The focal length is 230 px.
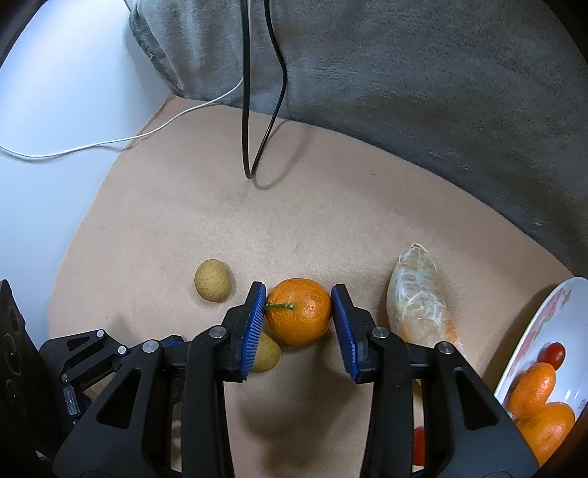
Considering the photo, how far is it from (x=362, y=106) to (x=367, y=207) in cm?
7.4

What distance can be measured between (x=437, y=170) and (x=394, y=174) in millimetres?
36

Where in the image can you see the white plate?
(543,316)

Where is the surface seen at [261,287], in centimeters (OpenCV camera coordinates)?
(-1.7, 2.8, 11.2)

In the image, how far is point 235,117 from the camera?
21.8 centimetres

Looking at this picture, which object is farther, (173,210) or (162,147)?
(162,147)

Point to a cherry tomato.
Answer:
(551, 354)

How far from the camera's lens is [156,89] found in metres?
0.24

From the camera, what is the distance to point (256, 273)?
146 mm

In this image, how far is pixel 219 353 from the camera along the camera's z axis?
69mm

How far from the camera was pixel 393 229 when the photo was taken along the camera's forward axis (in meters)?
0.14

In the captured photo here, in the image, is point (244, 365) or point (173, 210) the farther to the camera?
point (173, 210)

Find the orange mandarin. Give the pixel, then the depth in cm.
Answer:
[298,310], 10.5 cm

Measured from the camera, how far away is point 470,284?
0.373 feet

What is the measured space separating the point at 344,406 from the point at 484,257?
5.32 inches

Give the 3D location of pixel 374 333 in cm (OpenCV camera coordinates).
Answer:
(2.9, 3.8, 7.5)

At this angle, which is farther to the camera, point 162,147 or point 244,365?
point 162,147

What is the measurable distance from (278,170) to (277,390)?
0.517ft

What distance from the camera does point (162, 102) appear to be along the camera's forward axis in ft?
0.86

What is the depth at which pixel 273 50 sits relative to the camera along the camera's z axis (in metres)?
0.14
